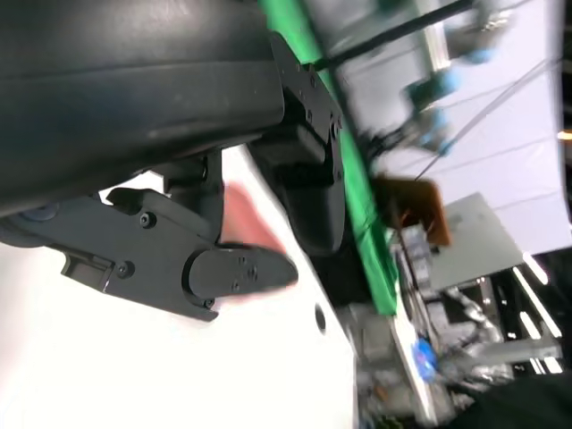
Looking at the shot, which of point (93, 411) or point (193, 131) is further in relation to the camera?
point (93, 411)

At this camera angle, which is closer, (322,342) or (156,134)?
(156,134)

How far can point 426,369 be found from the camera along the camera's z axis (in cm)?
148.4

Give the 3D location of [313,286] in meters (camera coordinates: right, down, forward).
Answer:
(0.046, 0.151, 0.741)

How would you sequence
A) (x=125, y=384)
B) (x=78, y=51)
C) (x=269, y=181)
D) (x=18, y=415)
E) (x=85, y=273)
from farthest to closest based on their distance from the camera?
(x=269, y=181) → (x=125, y=384) → (x=18, y=415) → (x=85, y=273) → (x=78, y=51)

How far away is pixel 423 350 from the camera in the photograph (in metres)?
1.489

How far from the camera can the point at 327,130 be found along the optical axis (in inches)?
5.43

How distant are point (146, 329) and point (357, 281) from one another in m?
0.854

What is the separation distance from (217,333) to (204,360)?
0.122 ft

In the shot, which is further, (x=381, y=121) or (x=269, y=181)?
(x=381, y=121)

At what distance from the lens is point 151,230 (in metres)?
0.095

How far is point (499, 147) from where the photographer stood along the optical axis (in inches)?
73.28

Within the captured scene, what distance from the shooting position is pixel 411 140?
4.454 ft

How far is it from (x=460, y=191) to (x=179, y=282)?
2153mm

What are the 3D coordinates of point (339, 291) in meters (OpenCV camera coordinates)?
(0.150, 0.241, 1.105)

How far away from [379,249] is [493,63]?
1185mm

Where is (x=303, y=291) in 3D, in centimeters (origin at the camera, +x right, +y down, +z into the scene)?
(2.3, 14.6, 67.1)

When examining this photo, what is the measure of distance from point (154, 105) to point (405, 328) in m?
1.585

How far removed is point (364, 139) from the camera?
1.380 m

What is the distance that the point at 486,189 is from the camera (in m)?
1.974

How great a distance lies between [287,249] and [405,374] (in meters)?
0.974

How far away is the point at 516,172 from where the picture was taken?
191.6 cm

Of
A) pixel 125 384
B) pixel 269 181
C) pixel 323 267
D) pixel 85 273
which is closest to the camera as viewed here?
pixel 85 273
